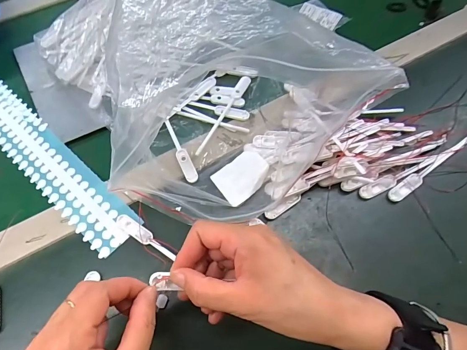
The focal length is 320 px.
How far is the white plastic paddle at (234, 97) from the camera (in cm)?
41.5
